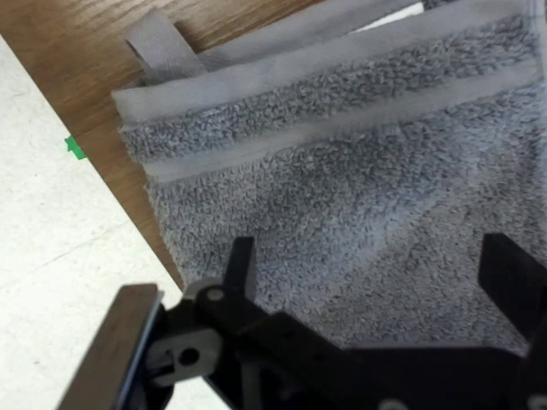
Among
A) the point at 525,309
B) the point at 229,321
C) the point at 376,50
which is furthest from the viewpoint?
the point at 376,50

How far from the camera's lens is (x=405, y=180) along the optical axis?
7.58 inches

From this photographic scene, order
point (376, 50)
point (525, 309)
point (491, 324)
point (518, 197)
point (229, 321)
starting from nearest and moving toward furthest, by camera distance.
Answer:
point (229, 321) < point (525, 309) < point (376, 50) < point (518, 197) < point (491, 324)

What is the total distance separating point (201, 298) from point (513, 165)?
6.22 inches

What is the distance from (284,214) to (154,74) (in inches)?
3.26

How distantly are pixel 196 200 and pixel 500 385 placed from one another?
145 millimetres

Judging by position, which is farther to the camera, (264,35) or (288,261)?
(288,261)

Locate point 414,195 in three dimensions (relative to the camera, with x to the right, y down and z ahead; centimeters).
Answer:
(6.7, -0.5, 19.5)

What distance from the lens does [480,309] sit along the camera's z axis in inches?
8.53

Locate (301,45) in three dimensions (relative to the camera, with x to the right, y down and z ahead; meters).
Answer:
(0.012, -0.069, 0.179)

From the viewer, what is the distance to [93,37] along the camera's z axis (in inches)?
7.50

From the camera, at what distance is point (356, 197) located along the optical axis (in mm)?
198

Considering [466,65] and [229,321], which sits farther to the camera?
[466,65]

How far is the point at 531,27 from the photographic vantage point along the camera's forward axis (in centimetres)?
16.6

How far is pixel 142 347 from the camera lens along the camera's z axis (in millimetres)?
96

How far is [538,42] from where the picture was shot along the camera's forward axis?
168mm

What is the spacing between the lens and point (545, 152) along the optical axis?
186 mm

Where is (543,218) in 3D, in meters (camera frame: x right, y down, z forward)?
(0.134, 0.007, 0.199)

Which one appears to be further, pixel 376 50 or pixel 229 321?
pixel 376 50

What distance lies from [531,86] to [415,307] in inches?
4.73

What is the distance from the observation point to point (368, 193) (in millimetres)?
197

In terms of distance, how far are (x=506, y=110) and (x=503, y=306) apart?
0.090 meters

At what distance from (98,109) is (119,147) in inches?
0.77
